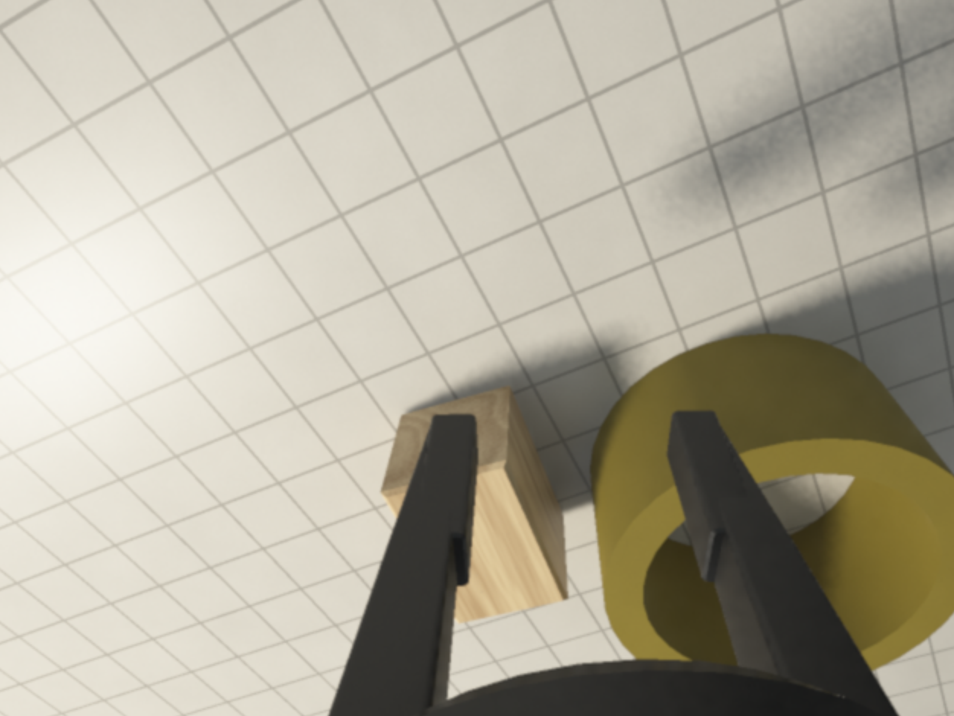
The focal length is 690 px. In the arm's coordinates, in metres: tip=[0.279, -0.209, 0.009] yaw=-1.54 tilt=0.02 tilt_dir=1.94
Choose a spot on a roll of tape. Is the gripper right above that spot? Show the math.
Roll of tape: at (779, 434)
Going straight down, the gripper lands at: (561, 301)
Gap right in the picture ≈ 0.048 m
Gap up in the picture ≈ -0.011 m
Picture right, in the arm's axes = (cos(yaw), sin(yaw)) = (cos(-1.54), sin(-1.54)) = (0.031, -1.000)
Picture up, in the arm's axes = (-sin(yaw), cos(yaw)) = (1.000, 0.031)
Move = gap right × picture right + gap up × picture up = 0.048 × (0.031, -1.000) + (-0.011) × (1.000, 0.031) = (-0.010, -0.048) m
New position = tip + move = (0.279, -0.209) + (-0.010, -0.048) = (0.269, -0.257) m
Length of the move = √((-0.010)² + (-0.048)²) = 0.049 m
Lined up (within 0.02 m)? 0.049 ≥ 0.02, so no
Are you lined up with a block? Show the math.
Block: at (505, 508)
Going straight down, the gripper lands at: (561, 301)
Gap right in the picture ≈ -0.016 m
Gap up in the picture ≈ -0.042 m
Picture right, in the arm's axes = (cos(yaw), sin(yaw)) = (cos(-1.54), sin(-1.54)) = (0.031, -1.000)
Picture up, in the arm's axes = (-sin(yaw), cos(yaw)) = (1.000, 0.031)
Move = gap right × picture right + gap up × picture up = -0.016 × (0.031, -1.000) + (-0.042) × (1.000, 0.031) = (-0.042, 0.015) m
New position = tip + move = (0.279, -0.209) + (-0.042, 0.015) = (0.237, -0.194) m
Length of the move = √((-0.042)² + 0.015²) = 0.045 m
Lined up (within 0.02 m)? 0.045 ≥ 0.02, so no
